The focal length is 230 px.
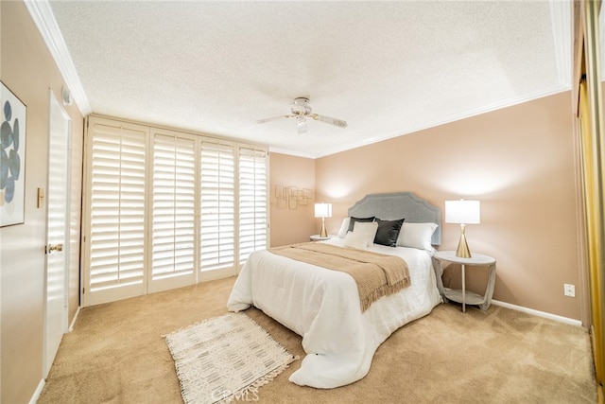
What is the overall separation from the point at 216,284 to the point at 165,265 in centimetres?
79

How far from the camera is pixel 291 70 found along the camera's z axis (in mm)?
2098

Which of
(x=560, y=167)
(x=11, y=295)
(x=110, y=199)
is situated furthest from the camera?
(x=110, y=199)

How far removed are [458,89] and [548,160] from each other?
120 cm

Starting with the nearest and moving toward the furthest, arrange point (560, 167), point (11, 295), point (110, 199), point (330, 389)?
point (11, 295), point (330, 389), point (560, 167), point (110, 199)

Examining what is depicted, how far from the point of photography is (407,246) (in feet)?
10.4

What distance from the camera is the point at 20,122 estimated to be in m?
1.26

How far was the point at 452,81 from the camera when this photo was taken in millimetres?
2332

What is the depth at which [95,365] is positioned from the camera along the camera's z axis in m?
1.84

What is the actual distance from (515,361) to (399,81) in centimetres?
258

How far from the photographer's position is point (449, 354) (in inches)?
75.5

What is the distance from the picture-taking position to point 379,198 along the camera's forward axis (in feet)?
13.1

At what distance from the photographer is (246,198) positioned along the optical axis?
430 cm

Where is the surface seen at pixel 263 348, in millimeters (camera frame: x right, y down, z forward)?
(-339, 1267, 2018)

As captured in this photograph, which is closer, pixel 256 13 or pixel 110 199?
pixel 256 13

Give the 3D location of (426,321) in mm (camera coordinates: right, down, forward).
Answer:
(1312, 1257, 2463)

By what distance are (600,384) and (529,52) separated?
240 centimetres

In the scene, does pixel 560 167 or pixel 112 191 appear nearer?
pixel 560 167

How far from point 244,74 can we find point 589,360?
3.67 metres

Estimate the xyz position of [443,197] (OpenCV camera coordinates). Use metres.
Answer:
(1.99, -0.07, 3.28)

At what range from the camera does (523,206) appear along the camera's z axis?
2.62 meters

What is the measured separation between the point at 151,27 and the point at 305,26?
1069 mm

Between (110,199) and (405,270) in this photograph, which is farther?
(110,199)
